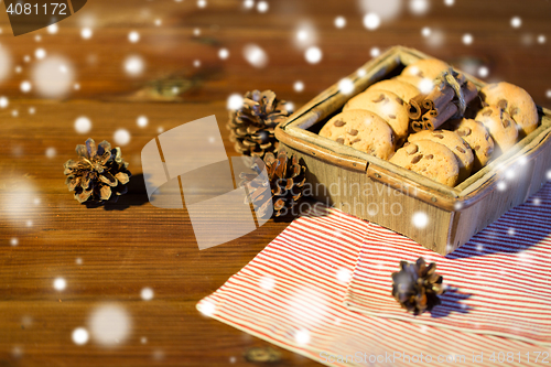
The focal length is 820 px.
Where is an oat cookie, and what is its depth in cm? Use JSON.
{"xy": [362, 132], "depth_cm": 67.3}
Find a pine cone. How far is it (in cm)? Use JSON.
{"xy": [257, 123], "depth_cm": 73.0}
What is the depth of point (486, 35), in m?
0.939
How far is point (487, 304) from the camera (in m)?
0.620
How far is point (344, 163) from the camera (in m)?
0.656
